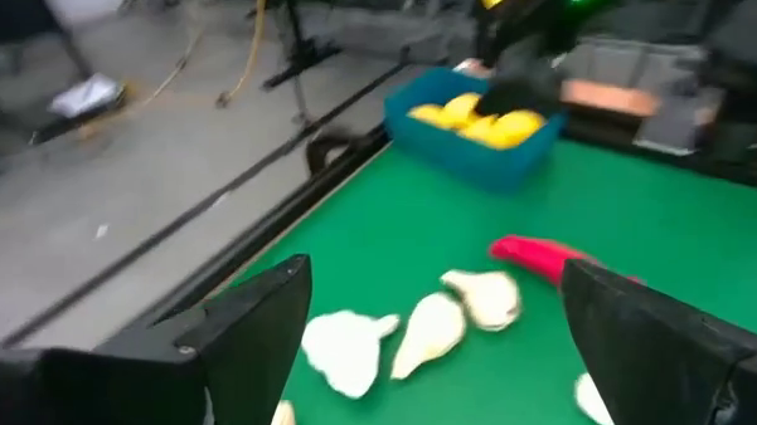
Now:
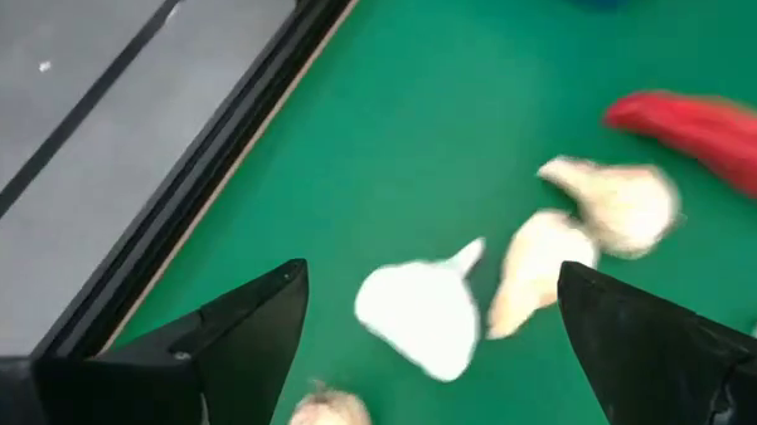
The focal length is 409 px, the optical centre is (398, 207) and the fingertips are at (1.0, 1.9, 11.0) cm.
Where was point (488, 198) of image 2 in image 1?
[407, 291]
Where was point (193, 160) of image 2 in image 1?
[213, 262]
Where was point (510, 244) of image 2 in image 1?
[412, 313]
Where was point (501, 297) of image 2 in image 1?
[401, 349]
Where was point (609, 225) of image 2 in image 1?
[477, 308]
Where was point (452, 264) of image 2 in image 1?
[372, 323]
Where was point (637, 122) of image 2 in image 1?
[504, 252]
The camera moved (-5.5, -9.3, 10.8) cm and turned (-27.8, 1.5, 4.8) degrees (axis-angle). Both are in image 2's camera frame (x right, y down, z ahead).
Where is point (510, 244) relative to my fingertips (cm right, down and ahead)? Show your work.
Same point in image 1: (412, 313)
Lens distortion: small
Corrected for the turn = (412, 313) rotated by (27.8, -1.5, -4.8) degrees = (401, 110)
Disparity in y = 110 - 244 = -134 px
Pixels from centre = 110 - 207 = -97 px
Depth = (focal length × move down - pixels from centre × move ahead) / disparity = (409 × (-9.3) - (-97) × 10.8) / (-134) = (-3803.7 - (-1047.6)) / (-134) = -2756.1 / (-134) = 20.6 cm
Right of the camera = (x - centre x) × depth / focal length = (510 - 398) × 20.6 / 409 = 5.6 cm
Down from the camera = (y - centre y) × depth / focal length = (244 - 207) × 20.6 / 409 = 1.9 cm
Offset = (right, down, depth) - fingertips = (5.6, 1.9, 20.6) - (1.0, 1.9, 11.0) = (4.6, 0.0, 9.6) cm
Would the fingertips close on that exact spot? no
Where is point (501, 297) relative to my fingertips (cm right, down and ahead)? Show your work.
Same point in image 1: (401, 349)
Lens distortion: small
Corrected for the turn = (401, 349) rotated by (27.8, -1.5, -4.8) degrees = (393, 145)
Disparity in y = 145 - 297 = -152 px
Pixels from centre = 145 - 207 = -62 px
Depth = (focal length × move down - pixels from centre × move ahead) / disparity = (409 × (-9.3) - (-62) × 10.8) / (-152) = (-3803.7 - (-669.6)) / (-152) = -3134.1 / (-152) = 20.6 cm
Right of the camera = (x - centre x) × depth / focal length = (501 - 398) × 20.6 / 409 = 5.2 cm
Down from the camera = (y - centre y) × depth / focal length = (297 - 207) × 20.6 / 409 = 4.5 cm
Offset = (right, down, depth) - fingertips = (5.2, 4.5, 20.6) - (1.0, 1.9, 11.0) = (4.2, 2.6, 9.6) cm
Would the fingertips close on that exact spot? no
